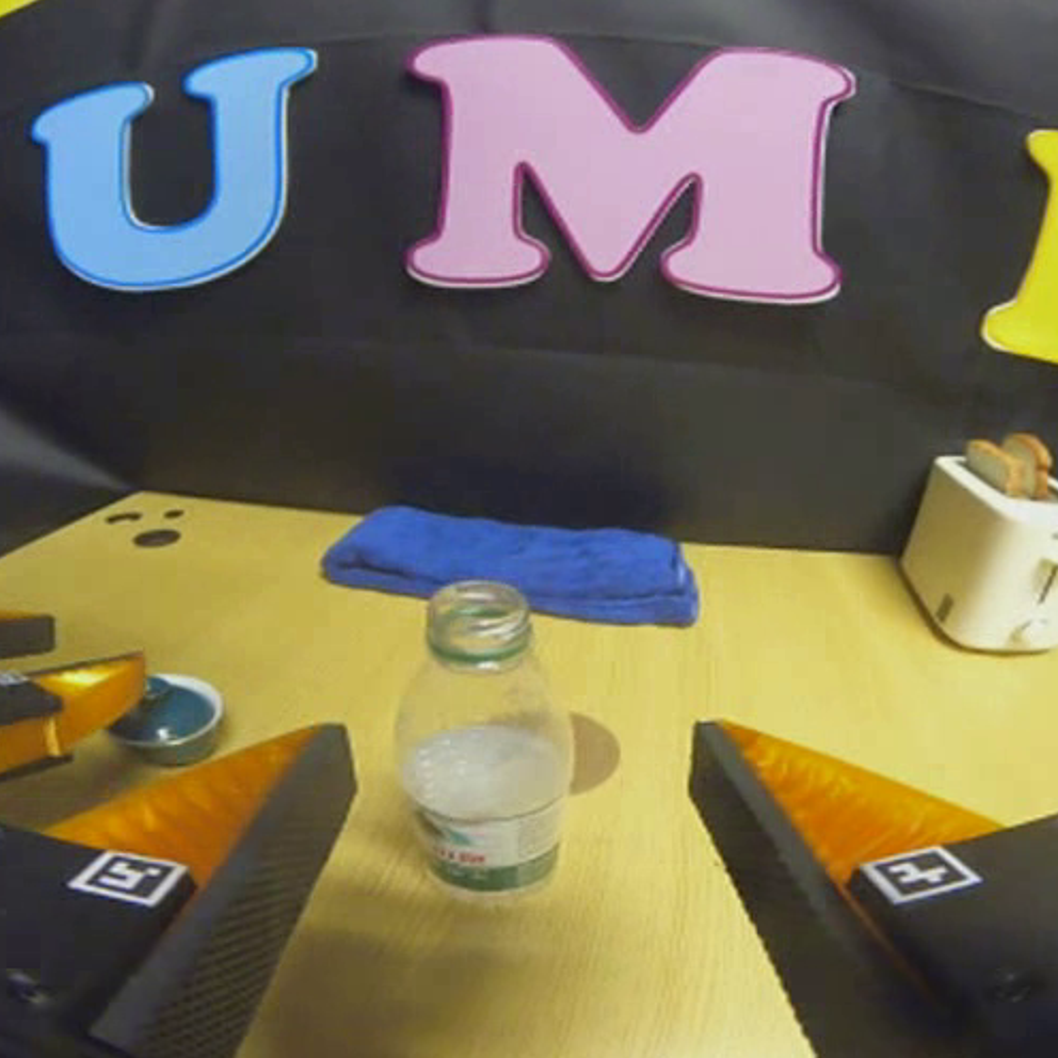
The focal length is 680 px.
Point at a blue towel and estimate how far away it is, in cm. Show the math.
Position in the image: (608, 576)
Endpoints: (333, 545), (696, 585)
Span in pixels = sqrt((696 - 333)^2 + (585 - 545)^2) = 365 px
Physical span: about 32.1 cm
Distance from the camera = focal length * physical span / span in pixels = 680 * 32.1 / 365 = 59.8 cm
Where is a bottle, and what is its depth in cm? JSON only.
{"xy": [485, 732], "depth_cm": 20.3}
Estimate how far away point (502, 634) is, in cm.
19.7
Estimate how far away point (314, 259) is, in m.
0.55
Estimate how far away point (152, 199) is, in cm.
51.4
